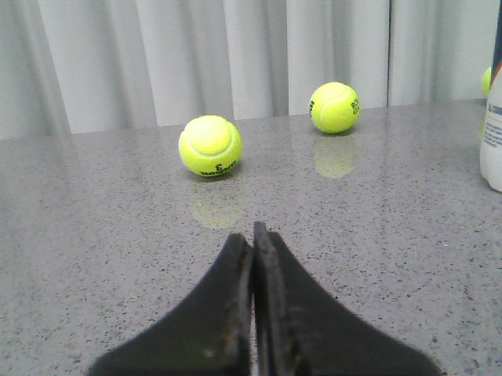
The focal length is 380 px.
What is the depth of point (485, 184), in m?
0.34
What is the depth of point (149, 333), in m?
0.07
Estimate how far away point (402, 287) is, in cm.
23.4
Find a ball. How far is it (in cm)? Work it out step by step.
Position in the image: (209, 145)
Edges: (179, 146), (241, 146)
Span in the image = 241 - 179 = 62 px
True span ≈ 6.9 cm
Depth = focal length * true span / span in the image = 380 * 6.9 / 62 = 42.3 cm
